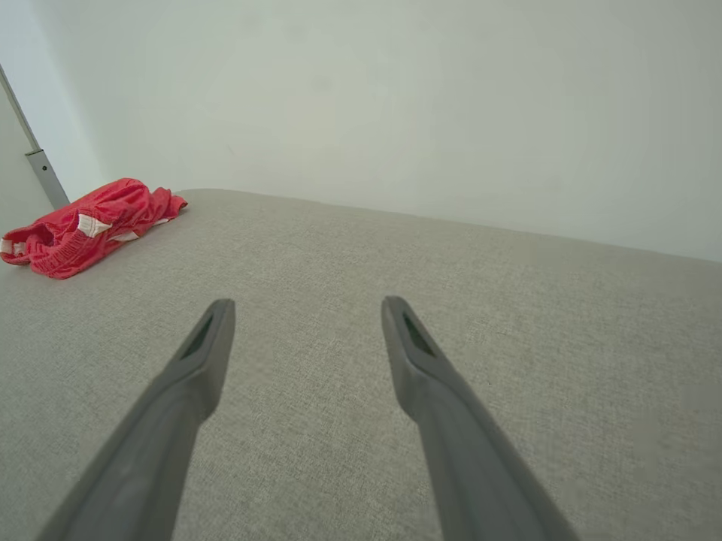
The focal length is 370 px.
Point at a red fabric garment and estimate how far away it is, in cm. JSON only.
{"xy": [107, 219], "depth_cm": 38.9}
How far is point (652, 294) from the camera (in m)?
0.242
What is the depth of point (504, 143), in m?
0.474
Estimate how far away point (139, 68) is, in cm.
73.8
